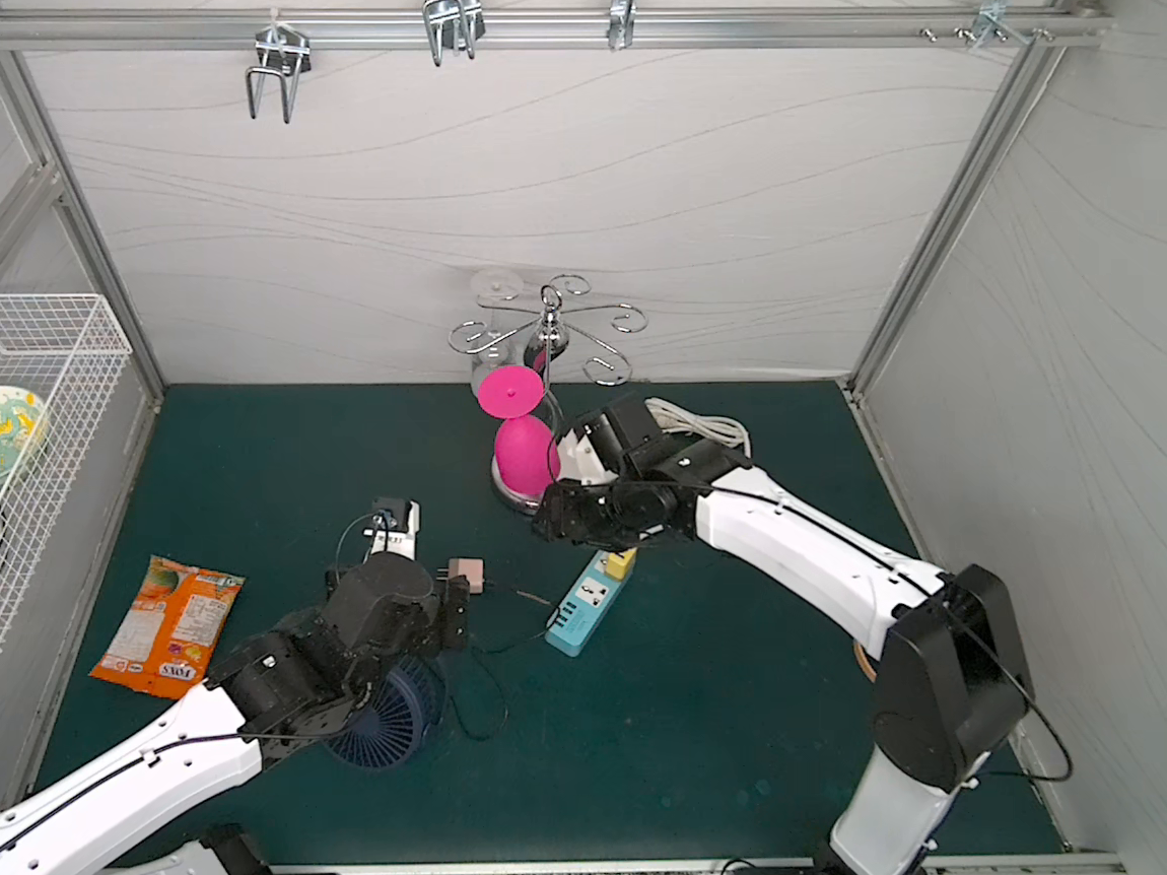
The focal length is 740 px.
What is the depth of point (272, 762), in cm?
52.8
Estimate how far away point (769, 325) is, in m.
1.192
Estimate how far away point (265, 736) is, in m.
0.497
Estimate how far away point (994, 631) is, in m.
0.486
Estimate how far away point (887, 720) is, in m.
0.507
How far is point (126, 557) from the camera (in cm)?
102.3
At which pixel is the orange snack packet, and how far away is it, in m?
(175, 620), 0.935 m
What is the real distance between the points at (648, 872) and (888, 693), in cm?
41.6
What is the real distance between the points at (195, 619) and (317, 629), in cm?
44.2
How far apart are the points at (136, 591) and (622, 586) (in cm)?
63.8
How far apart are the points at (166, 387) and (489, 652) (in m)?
0.722
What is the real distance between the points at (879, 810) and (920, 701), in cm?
18.0
